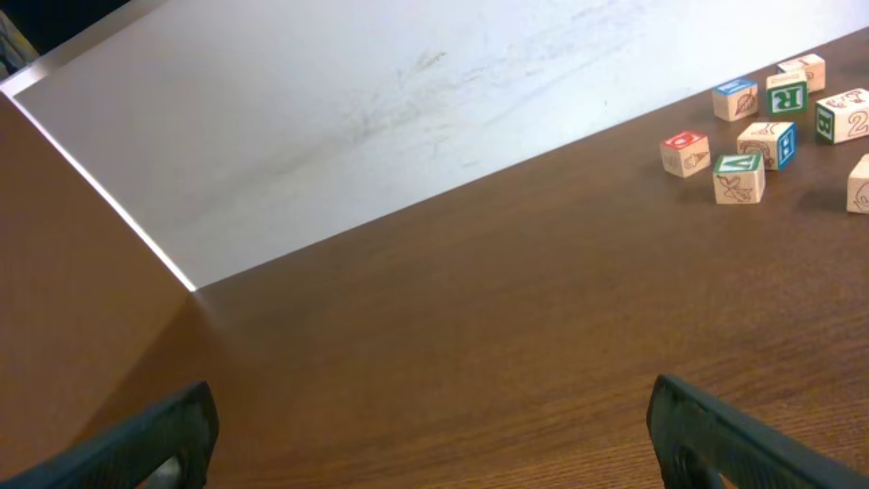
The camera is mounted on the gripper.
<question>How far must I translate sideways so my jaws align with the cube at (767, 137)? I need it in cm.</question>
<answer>27.5 right</answer>
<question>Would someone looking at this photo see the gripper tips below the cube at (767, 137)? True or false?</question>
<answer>True</answer>
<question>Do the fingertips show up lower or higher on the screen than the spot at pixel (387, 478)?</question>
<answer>Higher</answer>
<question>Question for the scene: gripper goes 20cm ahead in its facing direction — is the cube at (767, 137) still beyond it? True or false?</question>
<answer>True</answer>
